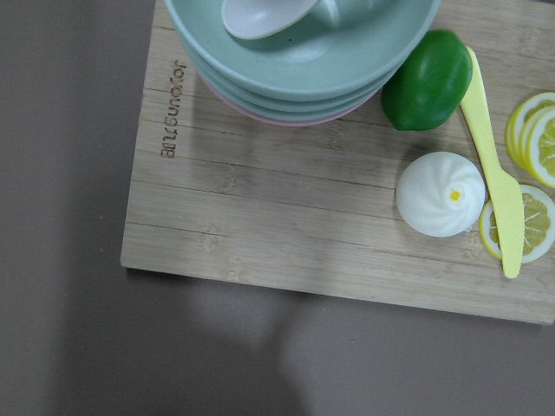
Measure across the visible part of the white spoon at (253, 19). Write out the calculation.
Physical span ≈ 4.5 cm
Edges: (222, 19), (299, 19)
Span in the image = 299 - 222 = 77 px
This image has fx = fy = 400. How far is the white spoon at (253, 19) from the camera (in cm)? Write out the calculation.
Distance = focal length * physical span / span in the image = 400 * 4.5 / 77 = 23.4 cm
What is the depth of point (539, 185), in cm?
30.3
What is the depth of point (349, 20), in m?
0.24
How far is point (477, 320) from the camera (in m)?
0.32
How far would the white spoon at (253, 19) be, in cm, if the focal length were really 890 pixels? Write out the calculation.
Distance = focal length * physical span / span in the image = 890 * 4.5 / 77 = 52.0 cm
